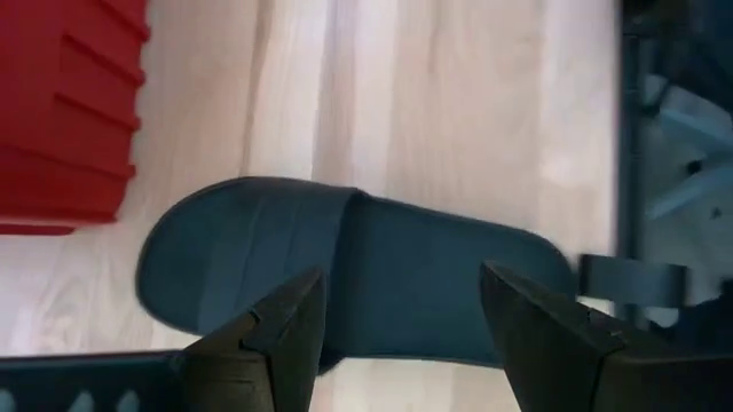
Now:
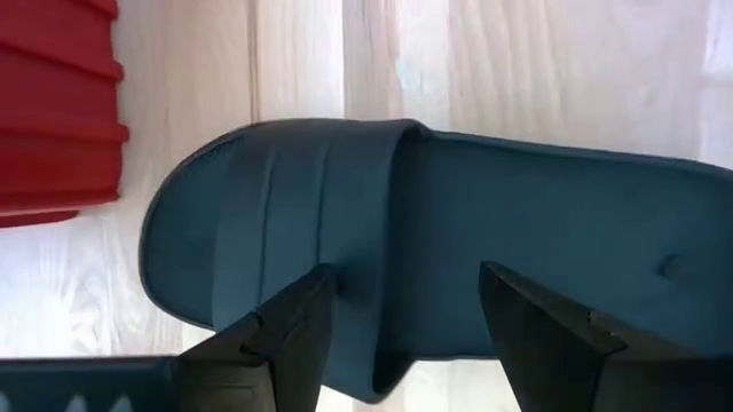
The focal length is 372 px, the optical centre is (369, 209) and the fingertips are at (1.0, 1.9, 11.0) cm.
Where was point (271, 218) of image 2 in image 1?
[257, 246]
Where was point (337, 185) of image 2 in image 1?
[304, 225]
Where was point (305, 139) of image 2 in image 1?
[287, 191]
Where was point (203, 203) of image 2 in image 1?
[196, 230]
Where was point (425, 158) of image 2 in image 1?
[366, 214]
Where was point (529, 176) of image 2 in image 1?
[432, 232]
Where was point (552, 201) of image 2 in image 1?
[446, 250]
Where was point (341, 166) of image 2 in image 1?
[308, 213]
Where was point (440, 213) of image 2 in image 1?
[371, 252]
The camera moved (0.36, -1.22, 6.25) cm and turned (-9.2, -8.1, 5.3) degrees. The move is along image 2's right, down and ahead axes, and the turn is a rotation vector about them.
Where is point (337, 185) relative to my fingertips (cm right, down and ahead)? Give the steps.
In image 1: (304, 225)
Lens distortion: small
Corrected for the turn = (304, 225) rotated by (9.2, 8.1, -5.3) degrees = (356, 169)
Disparity in x = 356 − 337 = 19 px
Pixels from centre = 356 − 369 = -13 px
Depth = (focal length × move right − pixels from centre × move ahead) / disparity = (372 × 0.36 − (-13) × 6.25) / 19 = (133.92 − (-81.25)) / 19 = 215.17 / 19 = 11.3 cm
Right of the camera = (x − centre x) × depth / focal length = (337 − 369) × 11.3 / 372 = -1.0 cm
Down from the camera = (y − centre y) × depth / focal length = (185 − 209) × 11.3 / 372 = -0.7 cm
Offset = (right, down, depth) − fingertips = (-1.0, -0.7, 11.3) − (1.0, 1.9, 11.0) = (-2.0, -2.6, 0.3) cm
If I closed now, would that point be between the fingertips? no
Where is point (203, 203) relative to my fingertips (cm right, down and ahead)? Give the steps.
In image 1: (196, 230)
Lens distortion: small
Corrected for the turn = (196, 230) rotated by (9.2, 8.1, -5.3) degrees = (256, 183)
Disparity in x = 256 − 203 = 53 px
Pixels from centre = 256 − 369 = -113 px
Depth = (focal length × move right − pixels from centre × move ahead) / disparity = (372 × 0.36 − (-113) × 6.25) / 53 = (133.92 − (-706.25)) / 53 = 840.17 / 53 = 15.9 cm
Right of the camera = (x − centre x) × depth / focal length = (203 − 369) × 15.9 / 372 = -7.1 cm
Down from the camera = (y − centre y) × depth / focal length = (203 − 209) × 15.9 / 372 = -0.3 cm
Offset = (right, down, depth) − fingertips = (-7.1, -0.3, 15.9) − (1.0, 1.9, 11.0) = (-8.1, -2.2, 4.9) cm
If I closed now, would that point be between the fingertips? no
